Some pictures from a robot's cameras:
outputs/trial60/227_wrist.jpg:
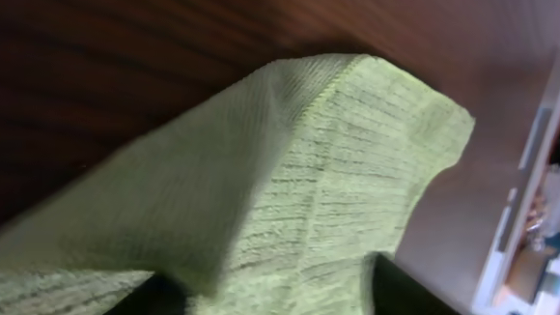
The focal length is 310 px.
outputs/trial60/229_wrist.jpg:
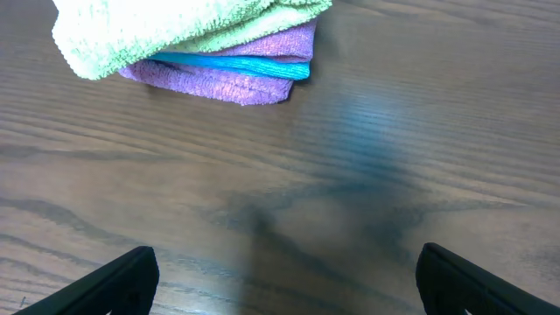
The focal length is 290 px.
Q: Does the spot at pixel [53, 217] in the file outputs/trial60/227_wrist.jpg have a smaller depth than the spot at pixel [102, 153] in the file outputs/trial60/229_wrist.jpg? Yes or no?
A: yes
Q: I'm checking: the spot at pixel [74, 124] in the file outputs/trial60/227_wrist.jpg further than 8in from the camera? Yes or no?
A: no
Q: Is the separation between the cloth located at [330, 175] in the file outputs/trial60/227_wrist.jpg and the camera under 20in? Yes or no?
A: yes
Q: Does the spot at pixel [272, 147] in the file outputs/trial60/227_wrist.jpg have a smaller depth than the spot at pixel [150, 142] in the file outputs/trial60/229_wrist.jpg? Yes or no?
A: yes
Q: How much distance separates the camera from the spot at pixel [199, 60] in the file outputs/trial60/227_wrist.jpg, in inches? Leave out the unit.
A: 4.6
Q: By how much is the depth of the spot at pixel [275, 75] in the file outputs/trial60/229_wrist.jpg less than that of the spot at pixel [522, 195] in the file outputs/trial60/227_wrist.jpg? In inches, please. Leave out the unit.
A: 27.0
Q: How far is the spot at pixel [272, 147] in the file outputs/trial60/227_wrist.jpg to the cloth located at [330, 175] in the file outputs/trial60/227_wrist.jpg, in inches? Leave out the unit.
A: 2.3
